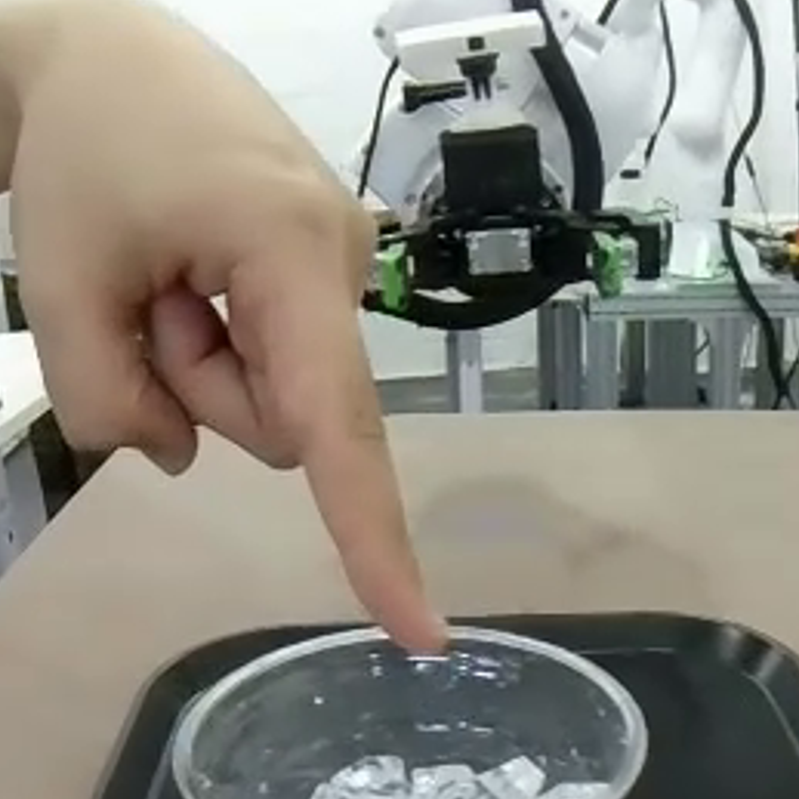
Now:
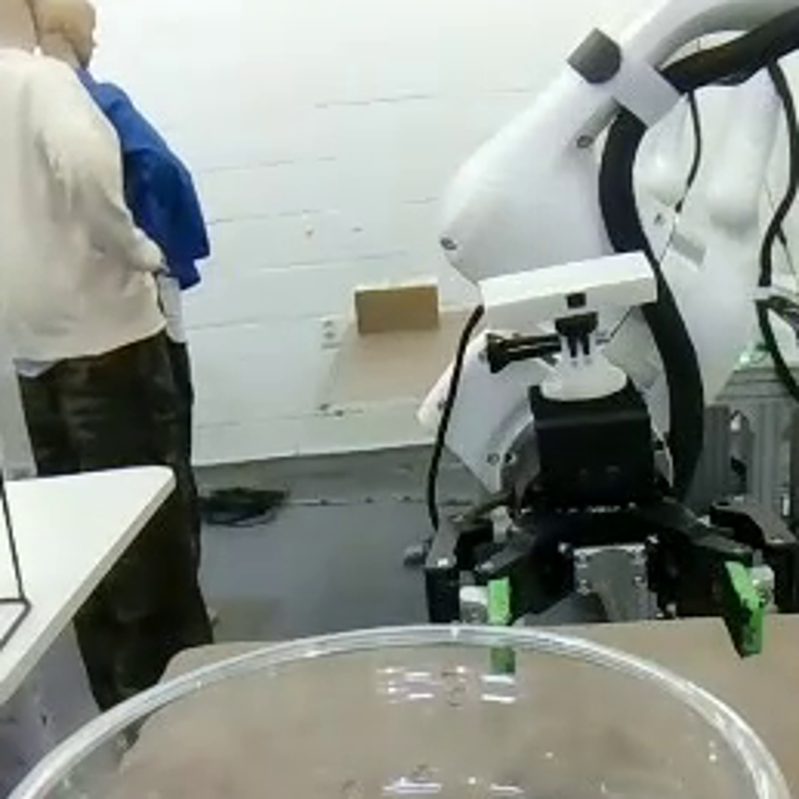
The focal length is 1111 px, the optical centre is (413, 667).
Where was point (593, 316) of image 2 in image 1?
[492, 58]
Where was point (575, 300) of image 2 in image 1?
[475, 43]
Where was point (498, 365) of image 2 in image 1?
[411, 107]
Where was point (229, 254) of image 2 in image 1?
hidden
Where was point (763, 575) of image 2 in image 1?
[629, 245]
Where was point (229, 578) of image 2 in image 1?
hidden
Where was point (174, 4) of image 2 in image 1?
out of view
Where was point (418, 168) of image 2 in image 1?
hidden
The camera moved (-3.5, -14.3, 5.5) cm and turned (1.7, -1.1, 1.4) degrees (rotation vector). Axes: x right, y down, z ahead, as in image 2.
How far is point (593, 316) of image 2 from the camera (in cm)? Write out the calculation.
Same point in image 1: (492, 58)
Lens distortion: too large to triangulate
Depth ≈ 47.0 cm
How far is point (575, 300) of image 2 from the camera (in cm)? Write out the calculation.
Same point in image 1: (475, 43)
Lens distortion: too large to triangulate
Depth ≈ 45.6 cm
